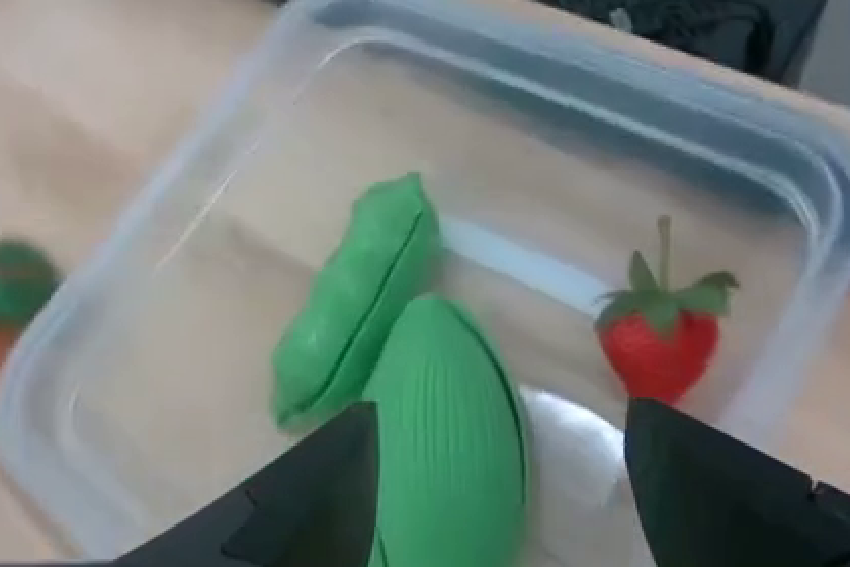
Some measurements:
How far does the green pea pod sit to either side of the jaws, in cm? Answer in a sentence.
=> The sideways correction needed to align the end effector with the green pea pod is 3.8 centimetres to the left.
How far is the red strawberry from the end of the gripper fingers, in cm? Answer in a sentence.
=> Right now, the red strawberry is 7.9 centimetres from the gripper tips.
